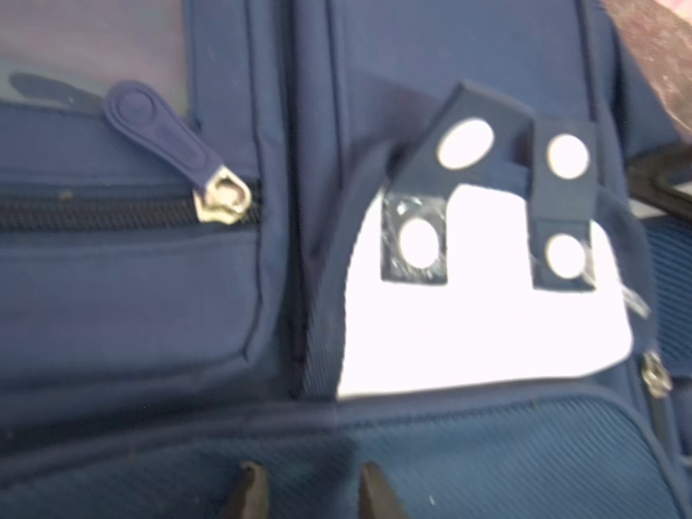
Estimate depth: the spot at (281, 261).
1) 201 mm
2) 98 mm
2
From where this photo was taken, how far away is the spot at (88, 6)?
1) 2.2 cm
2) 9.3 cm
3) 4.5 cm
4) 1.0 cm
2
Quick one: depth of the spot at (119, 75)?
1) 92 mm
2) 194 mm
1
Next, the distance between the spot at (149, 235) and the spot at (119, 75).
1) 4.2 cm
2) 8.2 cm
1
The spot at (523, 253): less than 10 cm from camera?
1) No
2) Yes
1
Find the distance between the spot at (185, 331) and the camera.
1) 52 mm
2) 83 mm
2
